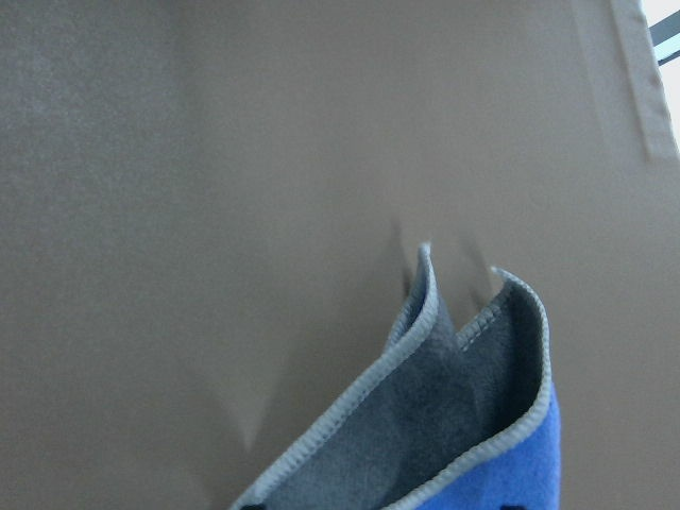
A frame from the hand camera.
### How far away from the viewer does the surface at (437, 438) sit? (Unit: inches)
7.2

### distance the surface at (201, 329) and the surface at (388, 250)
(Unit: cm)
7.9

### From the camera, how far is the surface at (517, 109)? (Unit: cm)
24.2

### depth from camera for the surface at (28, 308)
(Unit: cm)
14.5

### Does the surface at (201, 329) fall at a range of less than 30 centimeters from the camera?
yes

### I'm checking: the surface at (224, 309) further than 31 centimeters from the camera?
no

